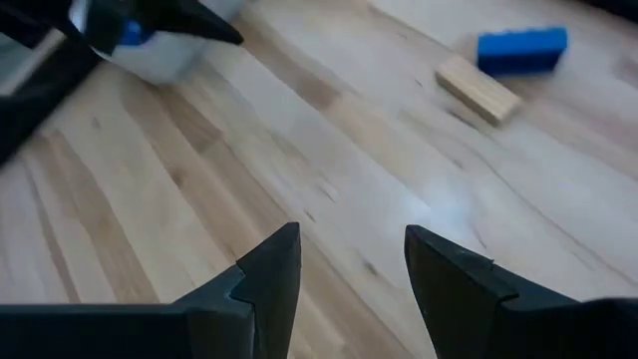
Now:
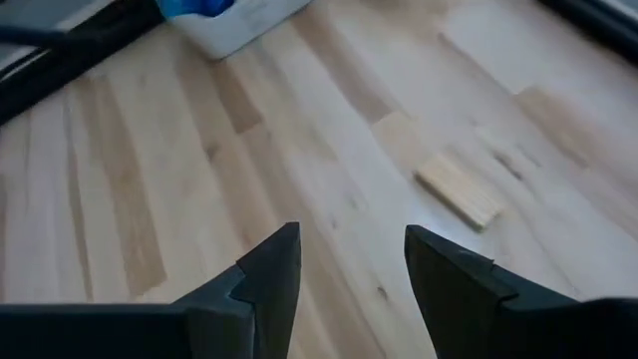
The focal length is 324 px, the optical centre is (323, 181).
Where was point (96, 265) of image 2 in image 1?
hidden
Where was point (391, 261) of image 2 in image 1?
[372, 238]
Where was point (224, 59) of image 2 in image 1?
[170, 83]
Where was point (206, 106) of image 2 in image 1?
[164, 134]
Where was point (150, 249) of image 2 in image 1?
[142, 287]
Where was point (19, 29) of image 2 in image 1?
out of view
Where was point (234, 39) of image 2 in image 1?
[174, 62]
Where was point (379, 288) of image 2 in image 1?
[367, 266]
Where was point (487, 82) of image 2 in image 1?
[424, 43]
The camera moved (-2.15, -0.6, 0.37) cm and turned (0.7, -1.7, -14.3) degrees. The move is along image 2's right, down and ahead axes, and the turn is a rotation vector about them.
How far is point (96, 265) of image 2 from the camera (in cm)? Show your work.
Same point in image 1: hidden, so can't triangulate
Estimated depth ≈ 36.8 cm
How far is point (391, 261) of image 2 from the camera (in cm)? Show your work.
Same point in image 1: (372, 238)
Lens distortion: small
With the camera's turn undone = (372, 238) rotated by (-0.7, 1.7, 14.3) degrees = (366, 254)
Disparity in x = 366 - 391 = -25 px
Pixels from centre = 366 - 323 = 43 px
Depth = (focal length × move right - pixels from centre × move ahead) / disparity = (324 × (-2.15) - 43 × 0.37) / (-25) = (-696.6 - 15.91) / (-25) = -712.51 / (-25) = 28.5 cm
